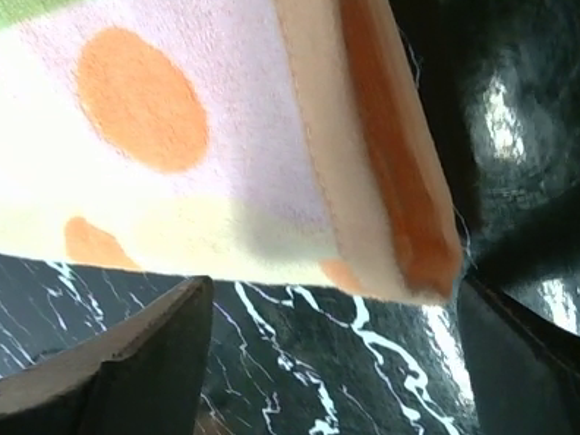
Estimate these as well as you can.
Input: Is the spot at pixel x=214, y=207 set back farther from the camera than the spot at pixel x=448, y=229? True or false?
Output: true
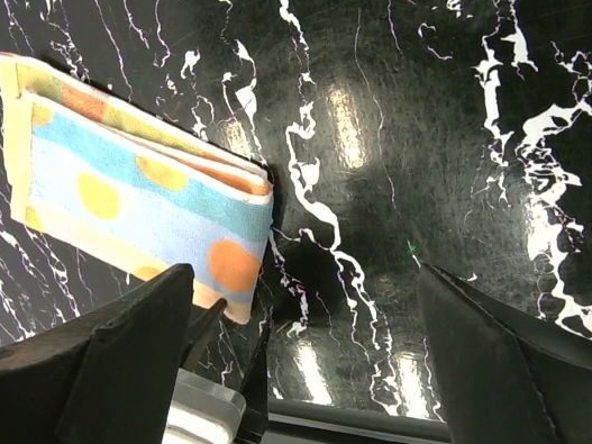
Input: Is the spot at pixel x=218, y=443 set back farther from the camera than the spot at pixel x=399, y=150? True or false?
Output: false
